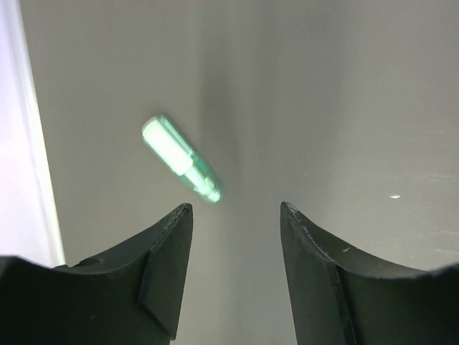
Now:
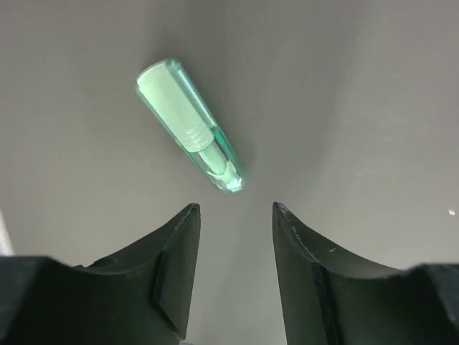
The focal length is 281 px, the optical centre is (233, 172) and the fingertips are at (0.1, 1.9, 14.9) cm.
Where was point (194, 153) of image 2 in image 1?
[182, 175]
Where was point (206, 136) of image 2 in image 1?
[188, 162]
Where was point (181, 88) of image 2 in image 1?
[168, 133]
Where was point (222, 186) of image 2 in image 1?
[206, 199]
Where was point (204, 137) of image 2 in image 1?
[187, 163]
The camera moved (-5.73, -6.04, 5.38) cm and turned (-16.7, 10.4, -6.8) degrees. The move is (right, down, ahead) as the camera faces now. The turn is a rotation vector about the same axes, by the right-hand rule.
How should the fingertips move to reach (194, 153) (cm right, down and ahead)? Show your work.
In image 1: (182, 175)
Lens distortion: small
With the camera's turn undone = (182, 175) rotated by (16.7, -10.4, 6.8) degrees = (128, 79)
Shift in y = 79 - 153 = -74 px
Pixels from centre = 79 - 172 = -93 px
Depth = (focal length × move down - pixels from centre × move ahead) / shift = (281 × (-6.04) - (-93) × 5.38) / (-74) = (-1697.24 - (-500.34)) / (-74) = -1196.9 / (-74) = 16.2 cm
Right of the camera = (x - centre x) × depth / focal length = (194 - 233) × 16.2 / 281 = -2.2 cm
Down from the camera = (y - centre y) × depth / focal length = (153 - 172) × 16.2 / 281 = -1.1 cm
From the fingertips = (right, down, depth) - fingertips = (-2.2, -1.1, 16.2) - (0.1, 1.9, 14.9) = (-2.3, -3.0, 1.3) cm
Between the fingers? no
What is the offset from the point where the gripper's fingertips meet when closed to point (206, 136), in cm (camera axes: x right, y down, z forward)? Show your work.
In image 1: (188, 162)
Lens distortion: small
With the camera's turn undone = (188, 162) rotated by (16.7, -10.4, 6.8) degrees = (136, 65)
Shift in y = 65 - 136 = -71 px
Pixels from centre = 65 - 172 = -107 px
Depth = (focal length × move down - pixels from centre × move ahead) / shift = (281 × (-6.04) - (-107) × 5.38) / (-71) = (-1697.24 - (-575.66)) / (-71) = -1121.58 / (-71) = 15.8 cm
Right of the camera = (x - centre x) × depth / focal length = (206 - 233) × 15.8 / 281 = -1.5 cm
Down from the camera = (y - centre y) × depth / focal length = (136 - 172) × 15.8 / 281 = -2.0 cm
From the fingertips = (right, down, depth) - fingertips = (-1.5, -2.0, 15.8) - (0.1, 1.9, 14.9) = (-1.6, -3.9, 0.9) cm
Between the fingers? no
